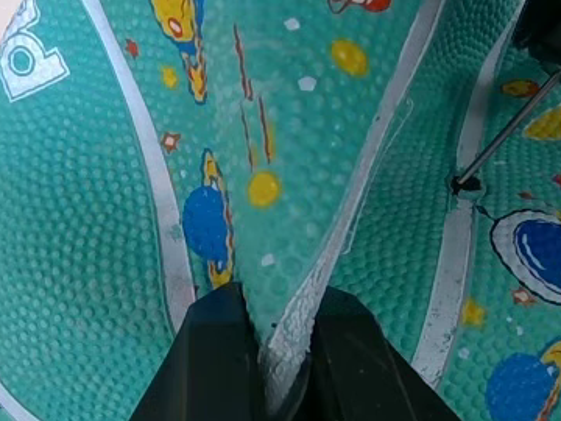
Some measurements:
distance from camera to the spot at [10, 412]?
(A) 7.7 cm (B) 17.8 cm (C) 5.0 cm (D) 11.7 cm
-> (D) 11.7 cm
farther from camera: the spot at [197, 342] or the spot at [145, 91]?
(A) the spot at [197, 342] (B) the spot at [145, 91]
-> (B) the spot at [145, 91]
Give me the depth of the spot at [522, 253].
(A) 17.3 cm (B) 24.6 cm (C) 12.1 cm
-> (C) 12.1 cm
Depth-wise, the spot at [7, 346] or the spot at [505, 89]: which comes first?
(A) the spot at [7, 346] (B) the spot at [505, 89]
-> (A) the spot at [7, 346]
Find the distance between the spot at [505, 89] and the spot at [430, 27].
(A) 2.7 cm (B) 1.9 cm (C) 3.9 cm
-> (C) 3.9 cm
what is distance of the spot at [430, 27] to the camera
(A) 11.1 cm (B) 5.5 cm
-> (A) 11.1 cm
I need the actual distance from the spot at [7, 346] to the spot at [522, 253], not the on-screen one.
(A) 5.1 cm (B) 10.1 cm
-> (B) 10.1 cm
If you measured straight from the spot at [197, 342] to the spot at [10, 412] with a ruler, what would you get?
(A) 7.0 cm (B) 4.1 cm
-> (A) 7.0 cm
